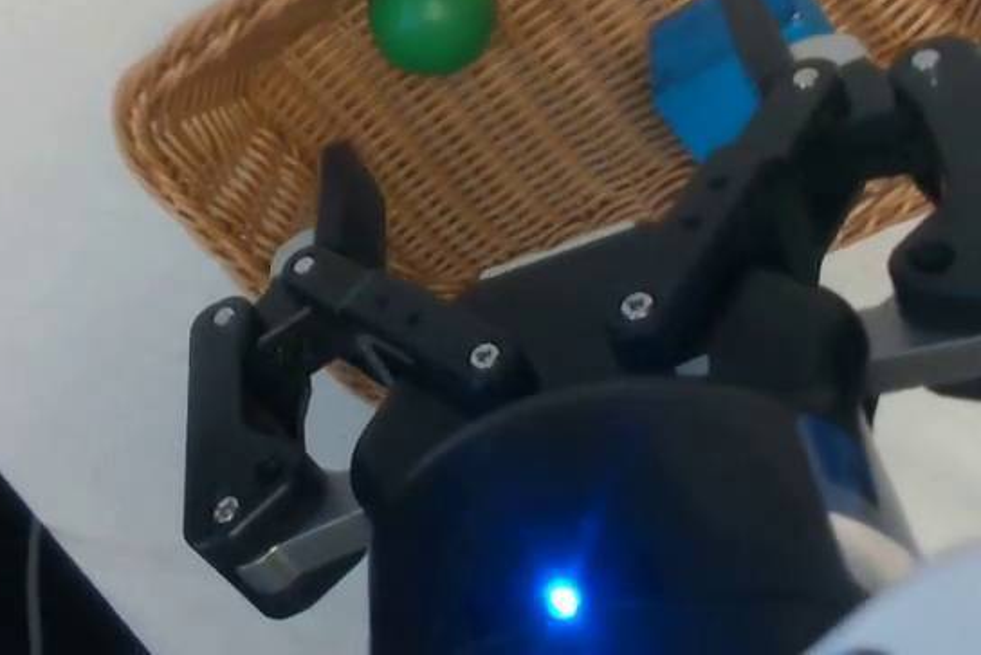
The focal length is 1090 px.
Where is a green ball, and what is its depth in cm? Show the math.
Position in the image: (430, 0)
Edge pixels: (368, 11), (496, 11)
Size in the image = 496 - 368 = 128 px
Actual size ≈ 4.3 cm
Depth = focal length * actual size / size in the image = 1090 * 4.3 / 128 = 36.6 cm
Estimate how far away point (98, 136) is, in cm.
46.9
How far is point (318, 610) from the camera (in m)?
0.647
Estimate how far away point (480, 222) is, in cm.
44.8
